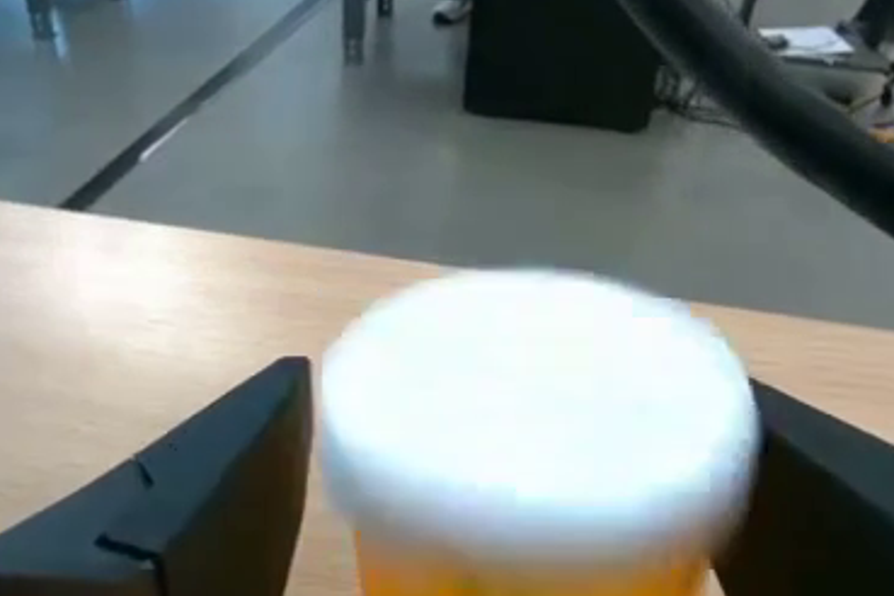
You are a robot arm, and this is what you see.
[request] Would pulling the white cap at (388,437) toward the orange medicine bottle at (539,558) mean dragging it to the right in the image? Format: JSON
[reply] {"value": "yes"}
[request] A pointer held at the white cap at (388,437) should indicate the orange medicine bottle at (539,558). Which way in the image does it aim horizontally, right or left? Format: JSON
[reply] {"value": "right"}
